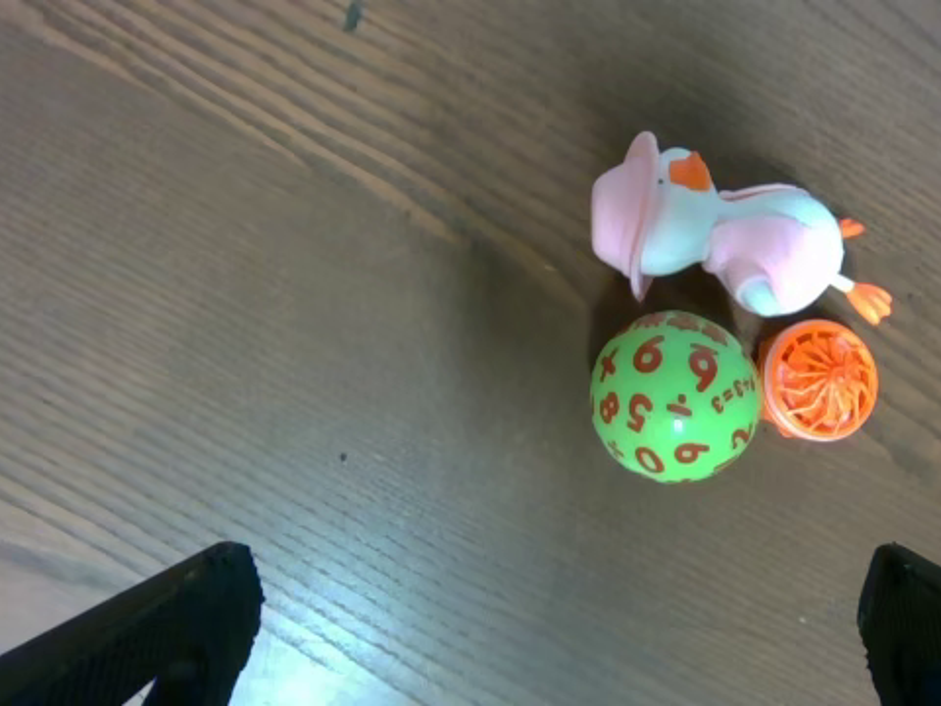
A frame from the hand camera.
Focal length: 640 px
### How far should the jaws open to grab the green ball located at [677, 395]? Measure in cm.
About 6.2 cm, judging by the image.

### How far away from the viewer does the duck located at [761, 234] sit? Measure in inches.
I'd estimate 9.8 in.

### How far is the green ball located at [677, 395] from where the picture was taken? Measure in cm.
Approximately 22.0 cm.

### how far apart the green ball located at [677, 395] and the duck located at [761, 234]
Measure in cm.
Around 7.9 cm.

